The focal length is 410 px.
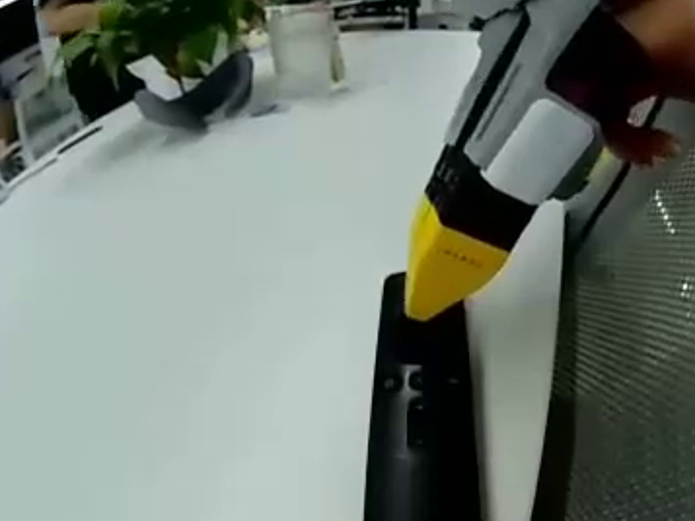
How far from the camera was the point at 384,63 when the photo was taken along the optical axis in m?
0.714

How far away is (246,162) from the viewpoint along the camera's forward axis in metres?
0.386

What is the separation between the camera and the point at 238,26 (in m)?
0.546

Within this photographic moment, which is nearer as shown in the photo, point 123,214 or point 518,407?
point 518,407

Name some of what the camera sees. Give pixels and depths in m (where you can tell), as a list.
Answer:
- potted plant (174, 10)
- remote control (419, 457): 0.119 m

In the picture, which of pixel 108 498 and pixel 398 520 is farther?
pixel 108 498

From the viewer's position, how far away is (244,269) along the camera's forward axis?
0.245 metres

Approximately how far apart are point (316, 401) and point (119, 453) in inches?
3.92

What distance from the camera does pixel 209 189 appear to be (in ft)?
1.156

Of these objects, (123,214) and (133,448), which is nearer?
(133,448)

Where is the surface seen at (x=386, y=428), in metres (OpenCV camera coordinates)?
(0.012, 0.058, 0.133)

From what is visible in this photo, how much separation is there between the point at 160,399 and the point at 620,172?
0.927 ft

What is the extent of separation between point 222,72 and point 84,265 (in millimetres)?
367

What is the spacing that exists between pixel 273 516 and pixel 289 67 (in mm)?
546

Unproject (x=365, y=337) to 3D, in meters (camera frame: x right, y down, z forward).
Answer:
(0.008, 0.035, 0.186)

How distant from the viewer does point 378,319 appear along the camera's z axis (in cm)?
19.3

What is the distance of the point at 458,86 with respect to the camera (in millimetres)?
536

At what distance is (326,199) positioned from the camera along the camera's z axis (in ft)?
0.980
